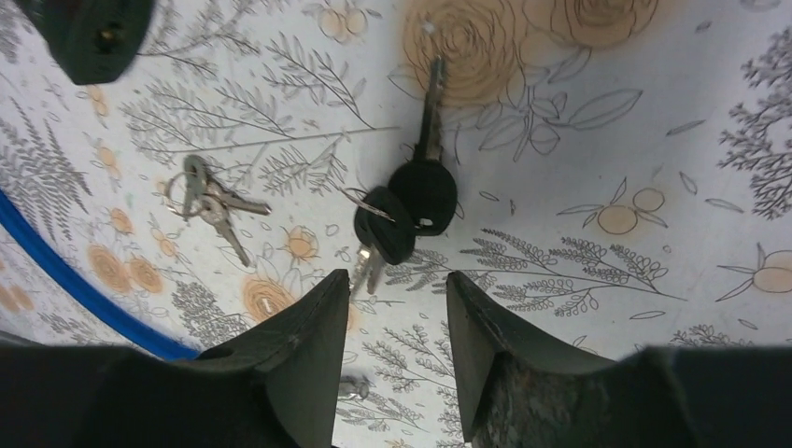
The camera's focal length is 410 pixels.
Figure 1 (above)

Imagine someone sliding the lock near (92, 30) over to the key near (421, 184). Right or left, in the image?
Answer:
right
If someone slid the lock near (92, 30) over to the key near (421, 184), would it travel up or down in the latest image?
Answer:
down
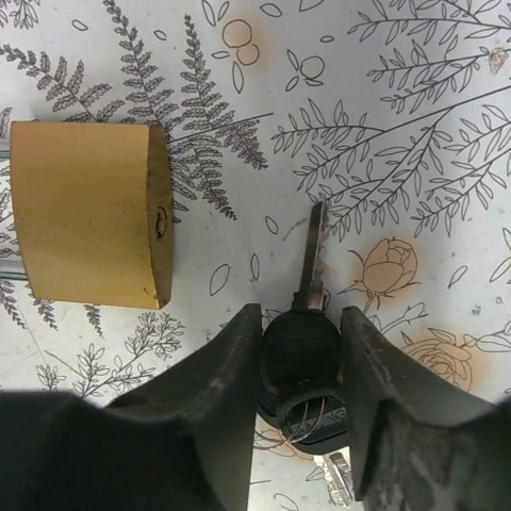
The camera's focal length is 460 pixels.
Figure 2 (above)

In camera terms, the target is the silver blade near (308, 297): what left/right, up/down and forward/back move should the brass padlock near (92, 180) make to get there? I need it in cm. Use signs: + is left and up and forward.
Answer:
(-6.3, -3.5, 1.6)
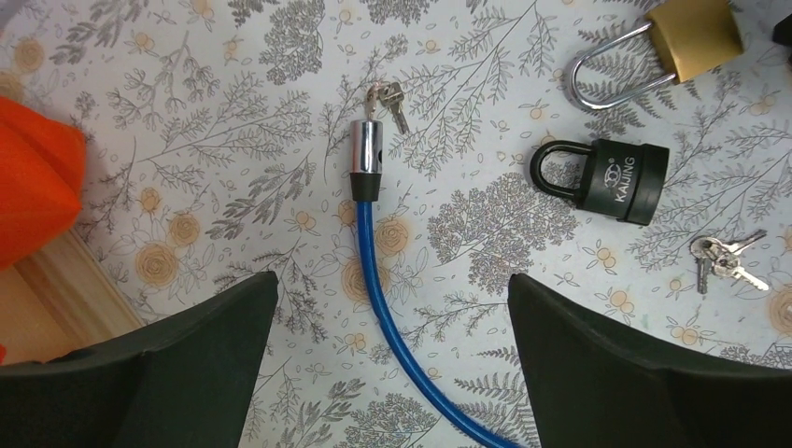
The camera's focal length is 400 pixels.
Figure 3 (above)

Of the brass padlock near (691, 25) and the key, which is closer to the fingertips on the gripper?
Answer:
key
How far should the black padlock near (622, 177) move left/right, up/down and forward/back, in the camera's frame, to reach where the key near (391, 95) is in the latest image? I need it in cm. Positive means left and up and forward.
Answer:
(16.1, 6.9, 3.7)
